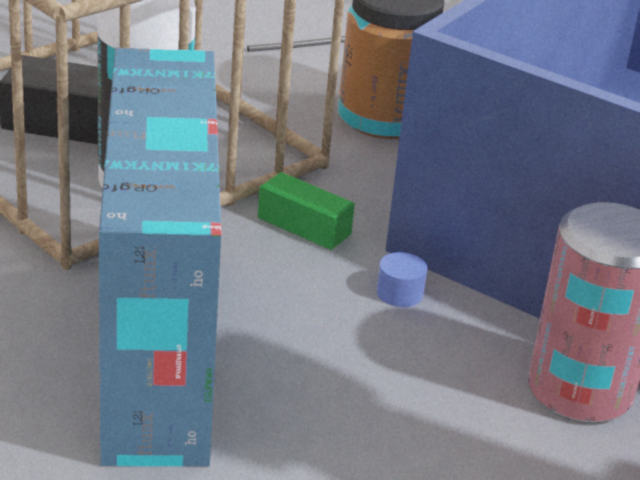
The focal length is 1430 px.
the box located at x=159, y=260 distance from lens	729 millimeters.
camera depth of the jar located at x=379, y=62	1102 millimeters.
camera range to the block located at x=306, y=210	999 millimeters.
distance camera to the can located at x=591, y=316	823 millimeters.
